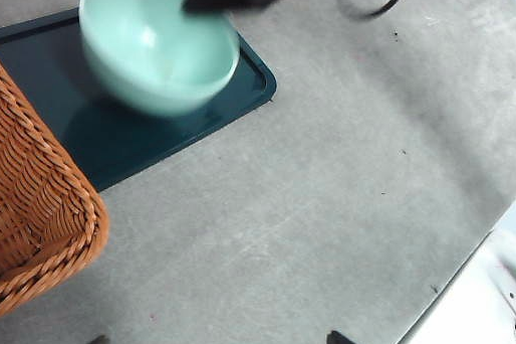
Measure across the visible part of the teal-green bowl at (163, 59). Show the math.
Actual size ≈ 12.1 cm
Opposite edges: (85, 55), (238, 55)
Apparent size = 238 − 85 = 153 px
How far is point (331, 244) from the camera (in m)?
0.424
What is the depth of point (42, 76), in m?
0.382
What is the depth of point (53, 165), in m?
0.291
